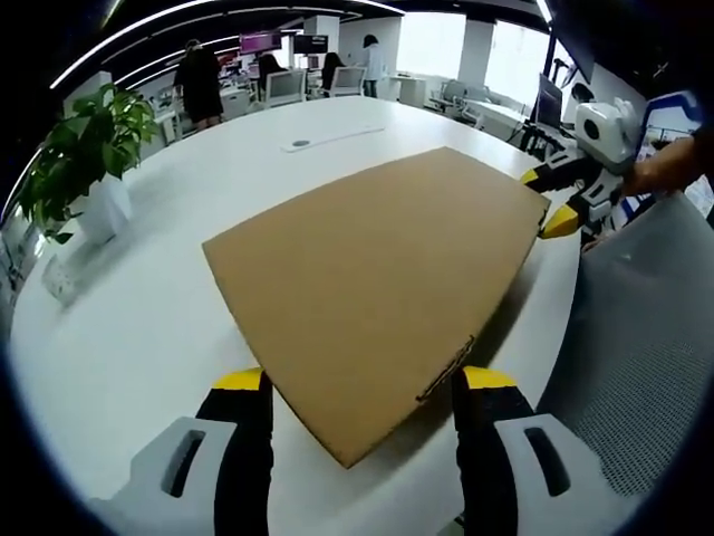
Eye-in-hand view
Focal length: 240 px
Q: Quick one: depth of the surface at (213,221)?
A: Its depth is about 29.3 cm.
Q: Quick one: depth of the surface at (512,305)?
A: Its depth is about 22.7 cm.
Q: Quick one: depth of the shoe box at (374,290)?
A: Its depth is about 11.4 cm.
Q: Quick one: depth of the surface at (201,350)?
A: Its depth is about 17.3 cm.
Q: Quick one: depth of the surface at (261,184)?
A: Its depth is about 35.9 cm.
